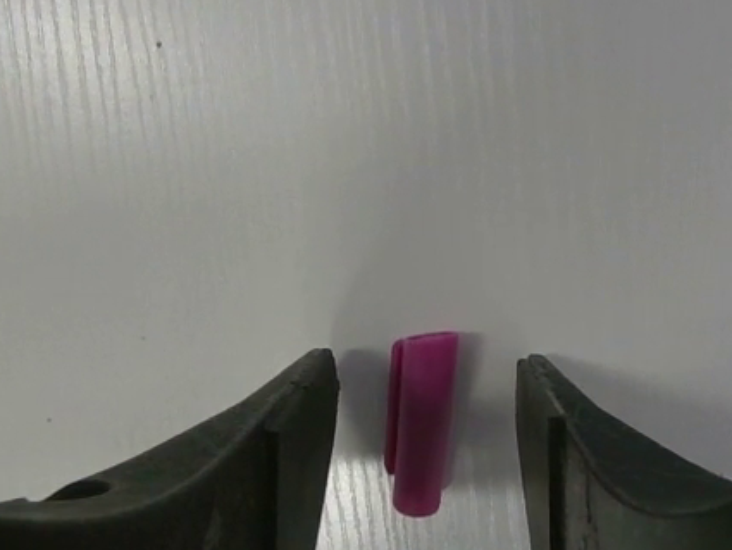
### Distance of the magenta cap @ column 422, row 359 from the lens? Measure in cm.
roughly 14.5 centimetres

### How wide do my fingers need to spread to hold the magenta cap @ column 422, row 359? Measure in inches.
roughly 0.6 inches

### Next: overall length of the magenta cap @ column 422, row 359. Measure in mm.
roughly 42 millimetres

